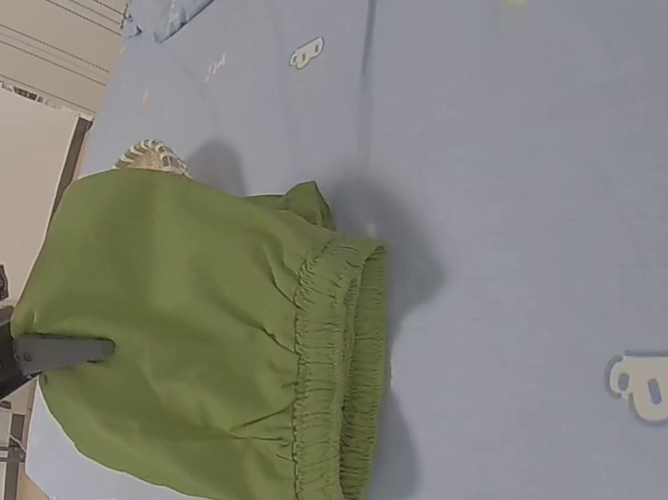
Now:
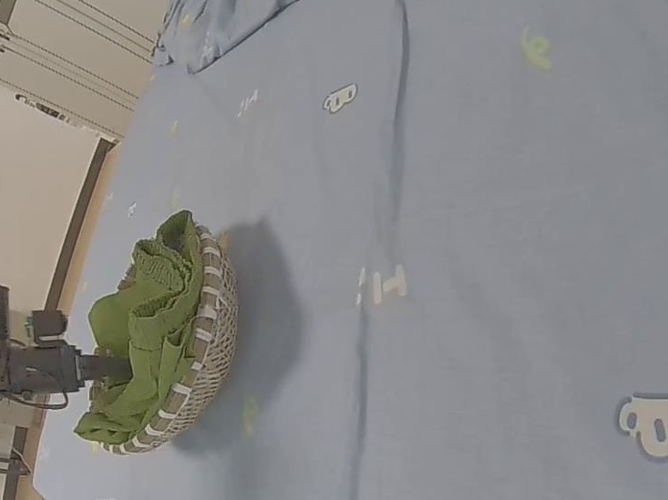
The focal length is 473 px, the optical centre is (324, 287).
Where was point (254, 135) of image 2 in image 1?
[222, 98]
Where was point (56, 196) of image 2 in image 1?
[37, 178]
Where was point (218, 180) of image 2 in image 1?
[188, 148]
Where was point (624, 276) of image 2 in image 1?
[611, 223]
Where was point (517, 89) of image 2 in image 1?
[489, 30]
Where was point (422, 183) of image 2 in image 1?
[392, 135]
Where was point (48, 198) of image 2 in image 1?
[30, 182]
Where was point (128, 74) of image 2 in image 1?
[100, 49]
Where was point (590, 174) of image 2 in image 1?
[570, 114]
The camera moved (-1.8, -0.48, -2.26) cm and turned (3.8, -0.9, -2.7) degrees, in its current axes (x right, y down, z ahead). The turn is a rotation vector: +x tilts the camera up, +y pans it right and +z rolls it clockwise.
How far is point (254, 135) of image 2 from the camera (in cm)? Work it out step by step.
In image 1: (222, 98)
Lens distortion: too large to triangulate
Depth by eye ≈ 63.6 cm
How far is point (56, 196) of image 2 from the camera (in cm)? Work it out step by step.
In image 1: (37, 178)
Lens distortion: too large to triangulate
Depth by eye ≈ 312.0 cm
